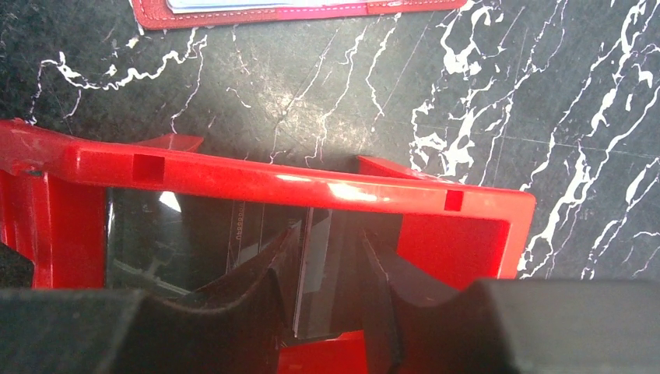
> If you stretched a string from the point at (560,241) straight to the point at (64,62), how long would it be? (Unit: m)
0.305
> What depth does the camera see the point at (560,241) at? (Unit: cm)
23.9
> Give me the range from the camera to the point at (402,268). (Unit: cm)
9.4
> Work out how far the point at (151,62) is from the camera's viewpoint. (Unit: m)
0.144
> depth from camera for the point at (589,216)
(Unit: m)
0.242
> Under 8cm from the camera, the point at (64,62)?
no
